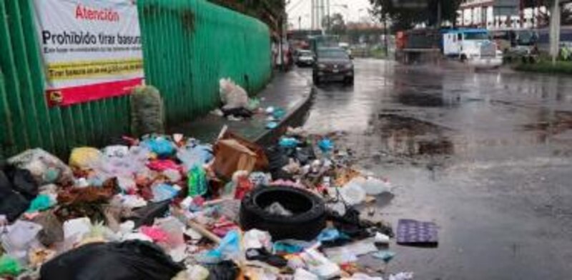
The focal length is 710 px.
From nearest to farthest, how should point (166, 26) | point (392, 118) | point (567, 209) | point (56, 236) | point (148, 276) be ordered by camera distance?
1. point (148, 276)
2. point (56, 236)
3. point (567, 209)
4. point (166, 26)
5. point (392, 118)

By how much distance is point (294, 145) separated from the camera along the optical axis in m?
11.2

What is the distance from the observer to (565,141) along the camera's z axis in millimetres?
12086

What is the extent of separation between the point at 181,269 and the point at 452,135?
930cm

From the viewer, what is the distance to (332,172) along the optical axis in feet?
30.4

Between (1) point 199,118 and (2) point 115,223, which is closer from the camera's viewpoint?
(2) point 115,223

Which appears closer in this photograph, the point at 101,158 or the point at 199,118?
the point at 101,158

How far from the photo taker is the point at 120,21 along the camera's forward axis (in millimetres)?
10094

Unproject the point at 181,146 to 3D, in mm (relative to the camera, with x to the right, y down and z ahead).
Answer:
(-1414, 82, 9578)

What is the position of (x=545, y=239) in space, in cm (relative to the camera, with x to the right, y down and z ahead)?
(234, 90, 640)

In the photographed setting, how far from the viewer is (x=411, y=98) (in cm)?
2247

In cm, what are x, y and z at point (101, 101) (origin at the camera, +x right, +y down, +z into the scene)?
(-250, -52, 960)

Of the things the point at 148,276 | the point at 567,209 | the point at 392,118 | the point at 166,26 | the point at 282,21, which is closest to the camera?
the point at 148,276

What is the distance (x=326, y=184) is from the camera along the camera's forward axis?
852 centimetres

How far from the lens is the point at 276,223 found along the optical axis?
6.16 metres

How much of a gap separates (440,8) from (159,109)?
7105cm

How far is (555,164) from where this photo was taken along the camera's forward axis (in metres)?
9.95

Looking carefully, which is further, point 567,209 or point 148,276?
point 567,209

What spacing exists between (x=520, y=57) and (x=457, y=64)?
507 centimetres

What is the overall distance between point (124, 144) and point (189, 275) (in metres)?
4.95

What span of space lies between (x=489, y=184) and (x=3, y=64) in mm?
5731

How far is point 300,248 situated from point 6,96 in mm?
3464

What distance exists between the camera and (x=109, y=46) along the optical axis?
967cm
